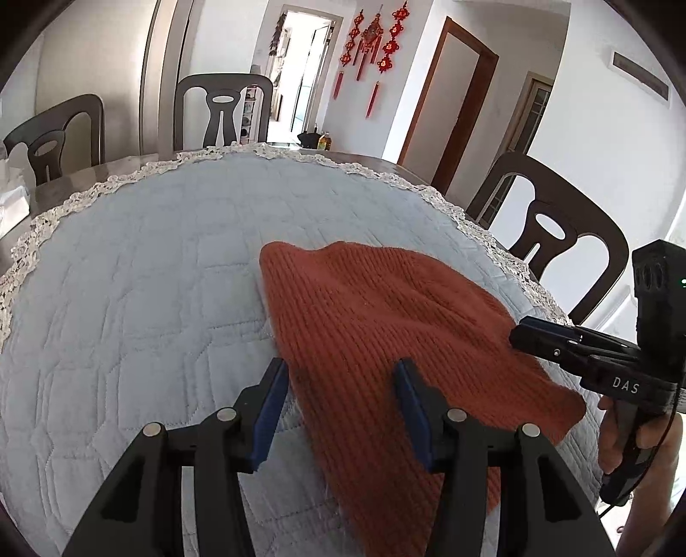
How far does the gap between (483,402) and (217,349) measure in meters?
0.158

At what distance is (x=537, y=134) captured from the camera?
91.0 cm

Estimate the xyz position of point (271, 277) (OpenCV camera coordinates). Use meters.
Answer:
(-0.042, -0.010, 0.160)

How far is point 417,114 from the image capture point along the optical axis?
1.845m

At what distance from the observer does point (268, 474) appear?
101 mm

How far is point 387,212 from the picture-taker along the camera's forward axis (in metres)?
0.350

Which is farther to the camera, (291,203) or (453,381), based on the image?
(291,203)

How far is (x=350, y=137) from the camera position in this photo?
2417 millimetres

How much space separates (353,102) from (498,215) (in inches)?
76.94

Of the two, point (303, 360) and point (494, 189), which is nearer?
point (303, 360)

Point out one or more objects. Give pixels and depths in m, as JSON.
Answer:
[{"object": "table", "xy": [129, 266], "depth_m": 0.170}, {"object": "rust knit garment", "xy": [386, 326], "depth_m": 0.143}]

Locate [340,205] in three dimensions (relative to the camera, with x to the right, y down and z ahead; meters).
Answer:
(0.002, -0.111, 0.325)

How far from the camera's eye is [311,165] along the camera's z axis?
0.420m

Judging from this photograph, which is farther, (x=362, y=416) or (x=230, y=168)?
(x=230, y=168)

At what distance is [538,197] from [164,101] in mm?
1151

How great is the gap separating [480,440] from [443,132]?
2.983 metres

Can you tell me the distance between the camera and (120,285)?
0.509 ft

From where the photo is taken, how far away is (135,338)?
0.131 metres
